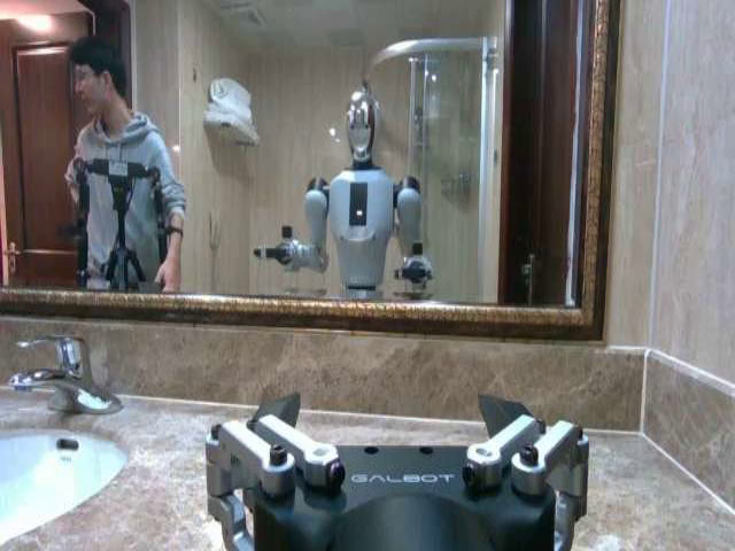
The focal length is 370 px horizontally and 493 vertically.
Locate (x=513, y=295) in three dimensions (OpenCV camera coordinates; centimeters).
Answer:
(64.9, 4.0, 168.4)

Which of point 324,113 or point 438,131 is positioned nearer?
point 438,131

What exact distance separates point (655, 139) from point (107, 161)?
178.1 centimetres

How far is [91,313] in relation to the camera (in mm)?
822

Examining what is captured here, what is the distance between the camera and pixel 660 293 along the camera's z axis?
26.93 inches

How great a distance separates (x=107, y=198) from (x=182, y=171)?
0.592m

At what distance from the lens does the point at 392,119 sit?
2601mm

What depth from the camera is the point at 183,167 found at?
210.0cm

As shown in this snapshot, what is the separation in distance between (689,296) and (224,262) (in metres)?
2.438

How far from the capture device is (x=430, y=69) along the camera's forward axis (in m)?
2.310

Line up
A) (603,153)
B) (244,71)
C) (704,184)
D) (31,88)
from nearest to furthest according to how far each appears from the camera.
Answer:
1. (704,184)
2. (603,153)
3. (31,88)
4. (244,71)

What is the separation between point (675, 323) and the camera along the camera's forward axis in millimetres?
646

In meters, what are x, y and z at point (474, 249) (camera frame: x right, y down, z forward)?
(0.631, -0.154, 2.252)

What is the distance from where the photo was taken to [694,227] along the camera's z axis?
0.610m

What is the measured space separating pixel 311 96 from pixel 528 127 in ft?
5.859

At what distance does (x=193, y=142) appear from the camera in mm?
2207

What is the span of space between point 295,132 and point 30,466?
2.539m

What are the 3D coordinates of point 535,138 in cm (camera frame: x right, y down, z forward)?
(71.3, -47.0, 160.3)

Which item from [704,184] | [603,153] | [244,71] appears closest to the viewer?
[704,184]

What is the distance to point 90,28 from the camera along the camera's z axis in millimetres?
1860

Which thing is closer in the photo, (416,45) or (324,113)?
(416,45)

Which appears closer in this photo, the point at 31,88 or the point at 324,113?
the point at 31,88

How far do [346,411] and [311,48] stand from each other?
2.637m
